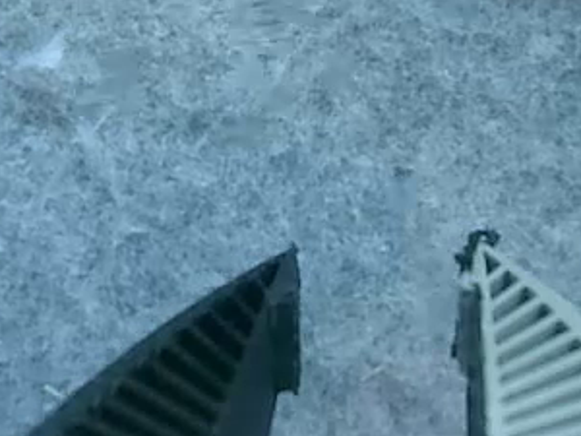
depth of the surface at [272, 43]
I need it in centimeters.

16.2 centimeters

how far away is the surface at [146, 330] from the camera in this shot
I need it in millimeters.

159 millimeters

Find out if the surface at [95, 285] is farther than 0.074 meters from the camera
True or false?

True

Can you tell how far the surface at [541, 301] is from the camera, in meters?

0.112 meters

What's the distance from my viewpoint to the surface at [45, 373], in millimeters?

159 millimeters

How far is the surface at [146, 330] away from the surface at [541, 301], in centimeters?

7.5 centimeters

